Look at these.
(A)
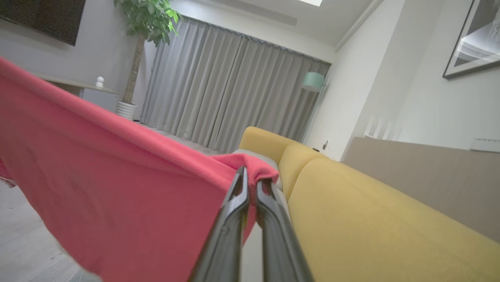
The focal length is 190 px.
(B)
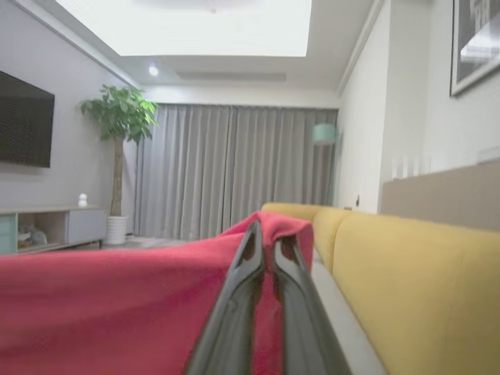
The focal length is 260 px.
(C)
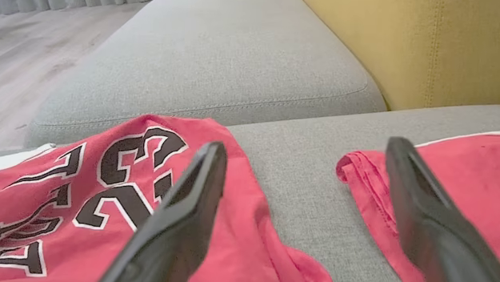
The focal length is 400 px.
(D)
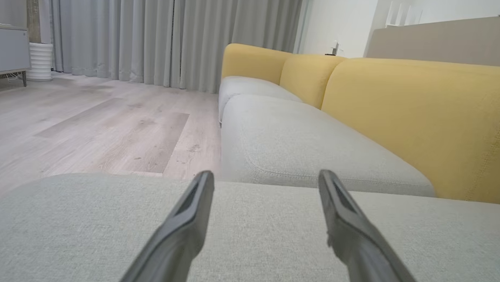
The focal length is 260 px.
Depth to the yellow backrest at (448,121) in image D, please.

Approximately 0.74 m.

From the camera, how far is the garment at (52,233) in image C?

Approximately 0.28 m.

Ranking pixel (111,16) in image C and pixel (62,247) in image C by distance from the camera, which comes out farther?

Pixel (111,16) in image C.

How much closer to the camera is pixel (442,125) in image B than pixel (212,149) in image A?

1.95 m.

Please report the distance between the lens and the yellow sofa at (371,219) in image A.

Approximately 0.49 m.

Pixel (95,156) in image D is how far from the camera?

Approximately 1.31 m.

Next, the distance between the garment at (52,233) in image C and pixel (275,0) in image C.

Approximately 1.03 m.

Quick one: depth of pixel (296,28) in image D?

Approximately 3.62 m.

